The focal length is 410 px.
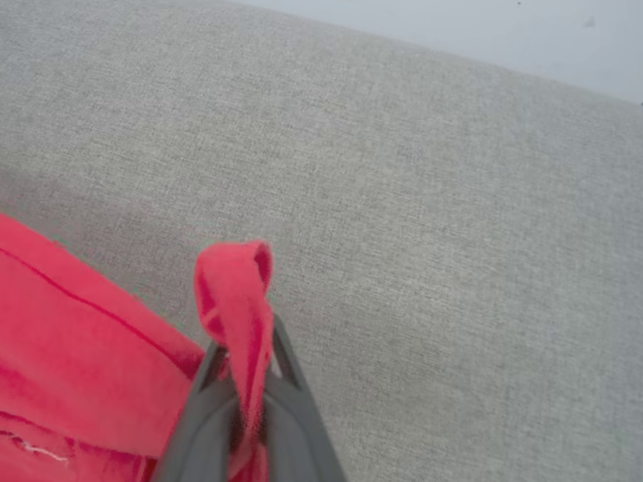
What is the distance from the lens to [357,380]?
0.20 m

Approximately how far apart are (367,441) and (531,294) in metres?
0.12

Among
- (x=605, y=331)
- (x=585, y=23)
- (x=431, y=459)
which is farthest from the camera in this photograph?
(x=585, y=23)

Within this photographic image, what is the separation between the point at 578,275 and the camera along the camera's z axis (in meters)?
0.25

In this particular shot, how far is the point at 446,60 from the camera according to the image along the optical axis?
31.2cm

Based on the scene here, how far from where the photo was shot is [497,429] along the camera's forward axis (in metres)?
0.21

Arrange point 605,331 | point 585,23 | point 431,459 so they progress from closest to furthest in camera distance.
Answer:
point 431,459 → point 605,331 → point 585,23

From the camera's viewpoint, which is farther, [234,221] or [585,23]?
[585,23]

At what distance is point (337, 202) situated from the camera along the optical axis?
241 millimetres

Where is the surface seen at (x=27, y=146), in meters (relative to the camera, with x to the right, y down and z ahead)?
(-0.175, -0.058, 0.220)

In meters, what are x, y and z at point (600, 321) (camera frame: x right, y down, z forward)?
(0.146, 0.043, 0.246)

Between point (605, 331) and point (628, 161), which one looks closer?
point (605, 331)

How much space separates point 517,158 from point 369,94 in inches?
3.91

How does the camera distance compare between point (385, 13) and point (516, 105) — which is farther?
point (385, 13)

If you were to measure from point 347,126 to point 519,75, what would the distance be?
13.8cm

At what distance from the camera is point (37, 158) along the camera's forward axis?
0.22 metres

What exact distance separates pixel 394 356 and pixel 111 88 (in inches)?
9.17

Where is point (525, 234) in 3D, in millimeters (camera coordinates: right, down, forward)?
(113, -3, 258)

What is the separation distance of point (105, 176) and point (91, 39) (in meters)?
0.12

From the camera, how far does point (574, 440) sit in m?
0.22

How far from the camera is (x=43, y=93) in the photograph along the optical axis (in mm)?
238

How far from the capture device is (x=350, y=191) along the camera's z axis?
0.807 feet

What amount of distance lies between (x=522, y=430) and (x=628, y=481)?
0.185ft
